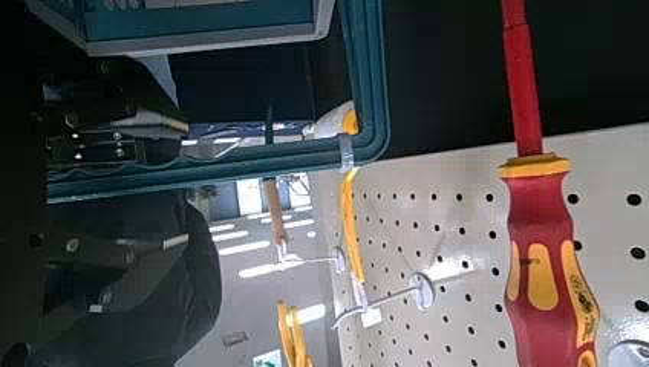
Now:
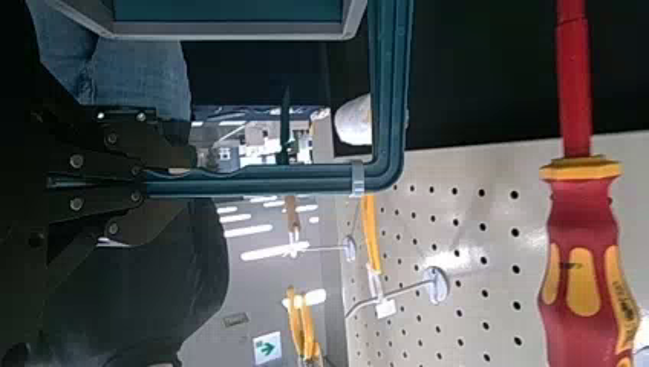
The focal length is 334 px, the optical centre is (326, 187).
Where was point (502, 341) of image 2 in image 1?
[487, 345]
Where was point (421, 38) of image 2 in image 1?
[396, 50]
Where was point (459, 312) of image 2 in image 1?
[446, 318]
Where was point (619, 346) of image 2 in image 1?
[579, 339]
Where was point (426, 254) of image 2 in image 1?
[411, 261]
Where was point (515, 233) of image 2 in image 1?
[492, 235]
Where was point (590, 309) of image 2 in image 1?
[549, 303]
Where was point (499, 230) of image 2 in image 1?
[478, 233]
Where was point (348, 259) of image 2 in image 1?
[338, 270]
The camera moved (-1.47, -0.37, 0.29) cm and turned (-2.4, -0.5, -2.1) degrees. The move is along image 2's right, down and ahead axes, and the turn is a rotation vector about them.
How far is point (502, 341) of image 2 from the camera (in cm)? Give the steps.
Match in image 1: (487, 345)
Lens distortion: small
With the camera's turn undone = (487, 345) rotated by (2.4, 0.5, 2.1) degrees = (482, 335)
Parallax in x = 482 − 502 = -20 px
Pixels from centre = 482 − 326 = 156 px
Depth = (focal length × move right − pixels from centre × move ahead) ÷ parallax = (334 × (-1.47) − 156 × 0.29) ÷ (-20) = (-490.98 − 45.24) ÷ (-20) = -536.22 ÷ (-20) = 26.8 cm
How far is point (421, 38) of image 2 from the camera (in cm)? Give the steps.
Match in image 1: (396, 50)
Lens distortion: small
With the camera's turn undone = (396, 50) rotated by (2.4, 0.5, 2.1) degrees = (406, 36)
Parallax in x = 406 − 421 = -15 px
Pixels from centre = 406 − 326 = 80 px
Depth = (focal length × move right − pixels from centre × move ahead) ÷ parallax = (334 × (-1.47) − 80 × 0.29) ÷ (-15) = (-490.98 − 23.2) ÷ (-15) = -514.18 ÷ (-15) = 34.3 cm
